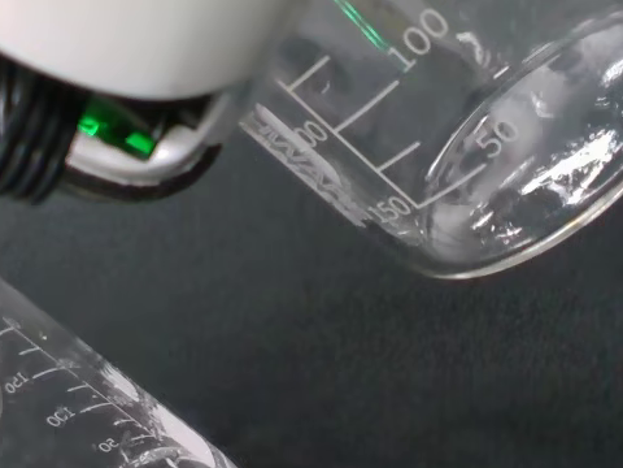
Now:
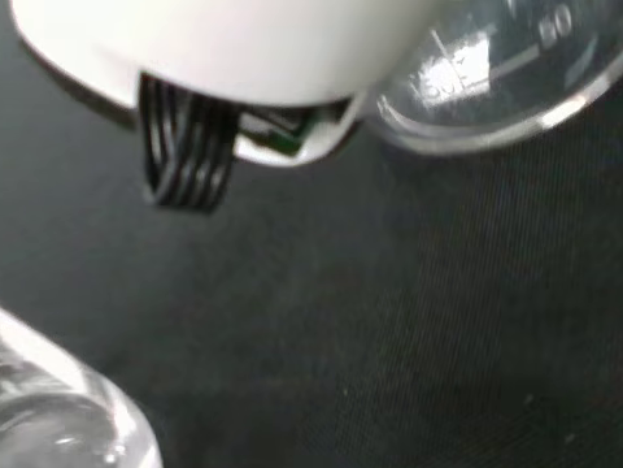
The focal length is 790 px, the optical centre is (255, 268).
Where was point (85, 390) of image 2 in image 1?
[212, 465]
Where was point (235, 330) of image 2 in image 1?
[317, 424]
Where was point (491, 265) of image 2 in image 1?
[503, 399]
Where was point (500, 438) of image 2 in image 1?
out of view
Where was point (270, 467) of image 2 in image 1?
out of view
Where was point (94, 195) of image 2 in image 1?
[211, 297]
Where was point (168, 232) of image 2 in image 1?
[268, 337]
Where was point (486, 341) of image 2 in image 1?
[494, 455]
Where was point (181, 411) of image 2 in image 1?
out of view
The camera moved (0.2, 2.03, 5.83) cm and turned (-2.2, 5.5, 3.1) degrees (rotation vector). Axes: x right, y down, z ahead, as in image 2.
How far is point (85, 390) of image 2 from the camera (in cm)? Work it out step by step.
Match in image 1: (212, 465)
Lens distortion: small
Corrected for the turn = (212, 465) rotated by (2.2, -5.5, -3.1) degrees = (146, 439)
Shift in x = 146 − 85 = 61 px
Pixels from centre = 146 − 255 = -109 px
Depth = (focal length × move right − pixels from centre × move ahead) / shift = (790 × 0.2 − (-109) × 5.83) / 61 = (158 − (-635.47)) / 61 = 793.47 / 61 = 13.0 cm
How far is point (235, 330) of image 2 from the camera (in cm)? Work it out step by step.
Match in image 1: (317, 424)
Lens distortion: small
Corrected for the turn = (317, 424) rotated by (2.2, -5.5, -3.1) degrees = (248, 391)
Shift in y = 391 − 330 = 61 px
Pixels from centre = 391 − 268 = 123 px
Depth = (focal length × move down − pixels from centre × move ahead) / shift = (790 × 2.03 − 123 × 5.83) / 61 = (1603.7 − 717.09) / 61 = 886.61 / 61 = 14.5 cm
